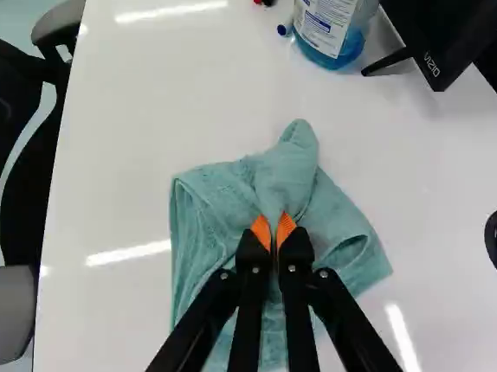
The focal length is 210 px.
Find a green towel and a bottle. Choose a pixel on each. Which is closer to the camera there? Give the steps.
Green towel: at (216, 202), depth ≈ 18.7 cm
Bottle: at (336, 1), depth ≈ 22.0 cm
Depths: 18.7 < 22.0
Closer to the camera: green towel
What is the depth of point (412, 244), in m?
0.207
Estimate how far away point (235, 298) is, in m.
0.123
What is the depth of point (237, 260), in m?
0.126
